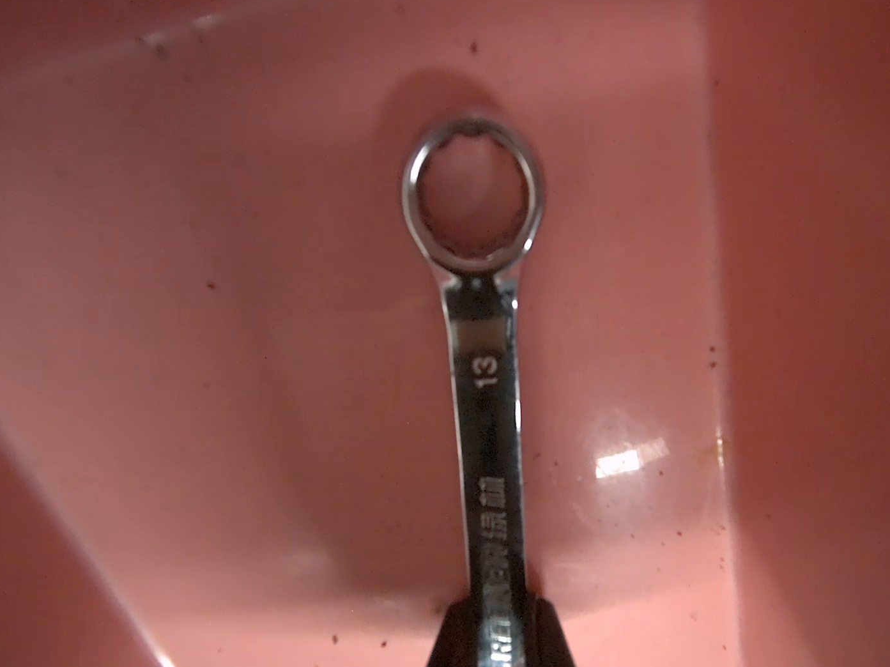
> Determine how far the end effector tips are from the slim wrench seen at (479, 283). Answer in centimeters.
7.0
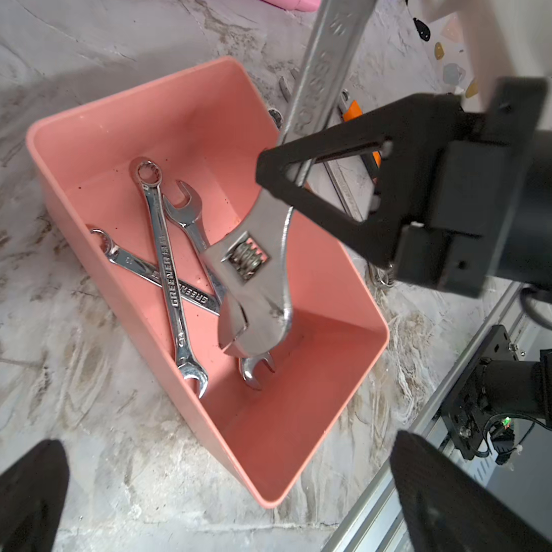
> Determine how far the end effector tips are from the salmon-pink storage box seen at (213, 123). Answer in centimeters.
23.5
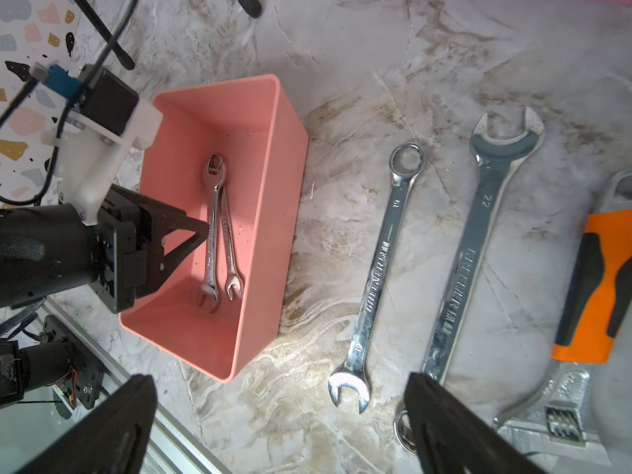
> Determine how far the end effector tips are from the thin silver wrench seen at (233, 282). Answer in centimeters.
22.1
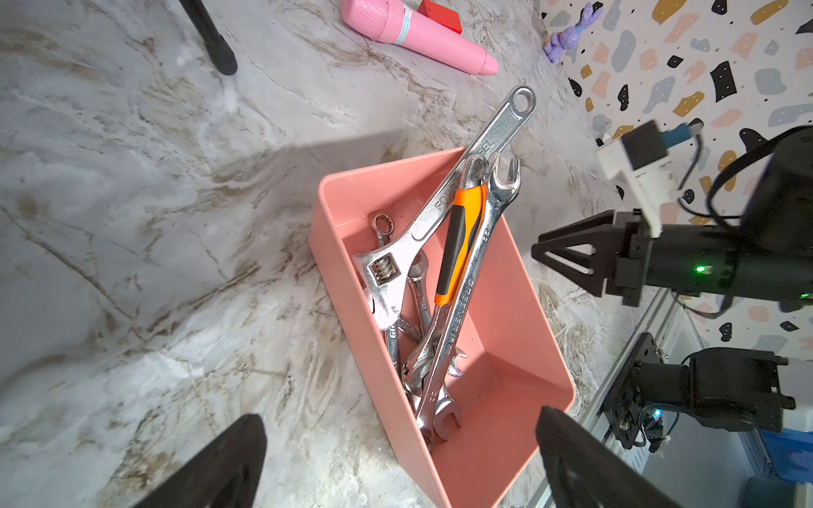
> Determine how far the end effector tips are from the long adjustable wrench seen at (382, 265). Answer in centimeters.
15.2
